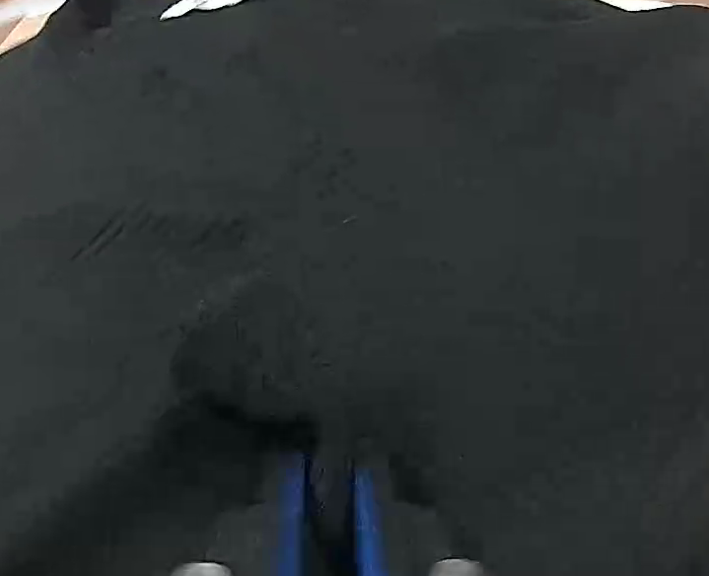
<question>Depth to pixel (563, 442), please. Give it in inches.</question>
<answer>Close to 5.7 inches.</answer>
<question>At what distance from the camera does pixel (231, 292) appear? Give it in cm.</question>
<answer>Somewhere near 19.2 centimeters.</answer>
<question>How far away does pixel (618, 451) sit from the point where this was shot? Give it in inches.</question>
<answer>Roughly 5.5 inches from the viewpoint.</answer>
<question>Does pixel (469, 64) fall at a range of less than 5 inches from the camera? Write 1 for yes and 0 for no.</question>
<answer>0</answer>
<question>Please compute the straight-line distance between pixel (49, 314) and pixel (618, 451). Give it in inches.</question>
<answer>About 7.7 inches apart.</answer>
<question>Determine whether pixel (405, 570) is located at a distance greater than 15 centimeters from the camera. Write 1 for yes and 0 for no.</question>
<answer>0</answer>
